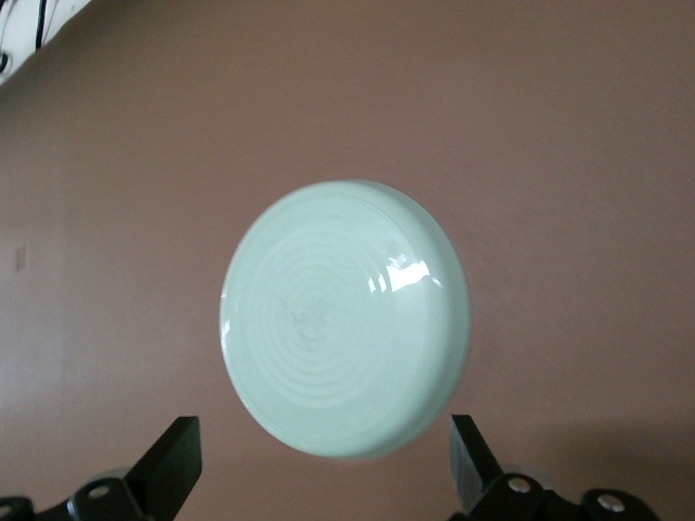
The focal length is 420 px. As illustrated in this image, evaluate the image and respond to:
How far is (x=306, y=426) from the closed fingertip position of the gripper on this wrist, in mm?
96

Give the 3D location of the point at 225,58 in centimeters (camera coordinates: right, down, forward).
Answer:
(-10.8, -17.9, 36.1)

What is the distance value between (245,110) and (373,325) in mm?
212

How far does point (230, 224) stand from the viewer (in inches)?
13.09

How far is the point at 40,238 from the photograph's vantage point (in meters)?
0.490

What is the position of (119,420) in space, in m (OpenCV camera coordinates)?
(-0.206, 0.139, 0.373)

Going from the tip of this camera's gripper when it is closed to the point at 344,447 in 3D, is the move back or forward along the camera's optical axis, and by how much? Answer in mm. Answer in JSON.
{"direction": "forward", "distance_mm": 75}

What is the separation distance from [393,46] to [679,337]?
231 millimetres

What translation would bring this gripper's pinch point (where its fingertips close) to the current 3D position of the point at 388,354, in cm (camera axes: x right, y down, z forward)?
(3.1, -1.3, 6.9)

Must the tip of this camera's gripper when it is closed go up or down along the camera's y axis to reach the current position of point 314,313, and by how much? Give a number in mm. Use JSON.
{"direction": "up", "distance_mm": 33}

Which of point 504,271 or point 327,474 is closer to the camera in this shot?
point 504,271

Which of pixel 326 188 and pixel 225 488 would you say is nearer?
pixel 326 188

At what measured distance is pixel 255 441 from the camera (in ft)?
0.965

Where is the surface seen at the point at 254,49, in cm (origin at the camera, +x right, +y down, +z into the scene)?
(-7.9, -17.7, 34.3)

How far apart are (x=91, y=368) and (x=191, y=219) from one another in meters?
0.188

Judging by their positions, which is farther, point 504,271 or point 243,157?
point 243,157

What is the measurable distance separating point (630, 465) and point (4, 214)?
27.46 inches

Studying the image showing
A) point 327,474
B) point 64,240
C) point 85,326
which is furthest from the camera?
point 64,240

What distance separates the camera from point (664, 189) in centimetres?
19.3

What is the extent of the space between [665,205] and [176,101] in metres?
0.385

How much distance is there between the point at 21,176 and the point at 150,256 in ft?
1.004

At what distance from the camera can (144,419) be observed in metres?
0.356

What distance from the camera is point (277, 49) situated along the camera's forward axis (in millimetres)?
330

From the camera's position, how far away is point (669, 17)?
0.657 feet

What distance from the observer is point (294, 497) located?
0.273 m

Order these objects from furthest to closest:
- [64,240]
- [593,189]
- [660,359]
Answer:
1. [64,240]
2. [593,189]
3. [660,359]

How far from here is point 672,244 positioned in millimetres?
189
